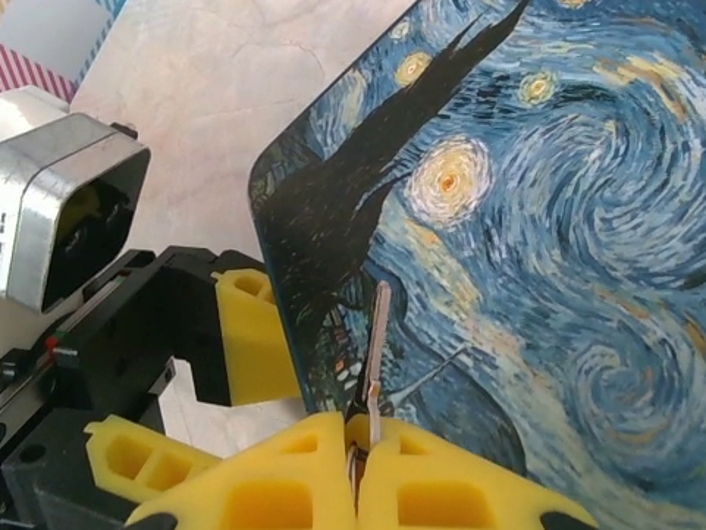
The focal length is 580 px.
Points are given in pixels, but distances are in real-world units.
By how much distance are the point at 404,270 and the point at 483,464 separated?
68mm

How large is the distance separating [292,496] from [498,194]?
82 millimetres

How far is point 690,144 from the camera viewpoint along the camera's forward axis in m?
0.106

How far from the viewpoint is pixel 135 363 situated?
0.649ft

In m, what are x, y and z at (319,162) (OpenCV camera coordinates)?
(-0.010, -0.031, 0.172)

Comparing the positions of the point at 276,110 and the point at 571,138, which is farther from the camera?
the point at 276,110

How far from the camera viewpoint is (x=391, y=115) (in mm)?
158

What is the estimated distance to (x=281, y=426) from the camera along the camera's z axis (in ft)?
0.828

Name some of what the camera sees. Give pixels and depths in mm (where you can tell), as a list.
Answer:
- dark blue tin (590, 216): 114 mm
- key (380, 347)

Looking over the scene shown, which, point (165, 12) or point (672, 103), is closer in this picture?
point (672, 103)

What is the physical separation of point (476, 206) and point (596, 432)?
0.177 ft

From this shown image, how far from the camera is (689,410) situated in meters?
0.095

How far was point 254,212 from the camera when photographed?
18.5cm

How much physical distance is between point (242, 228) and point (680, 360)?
24.7 cm

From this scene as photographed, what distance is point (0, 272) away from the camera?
14.1 centimetres

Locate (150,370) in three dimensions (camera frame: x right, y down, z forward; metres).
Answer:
(-0.073, 0.038, 0.208)

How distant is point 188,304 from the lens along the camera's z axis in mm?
211
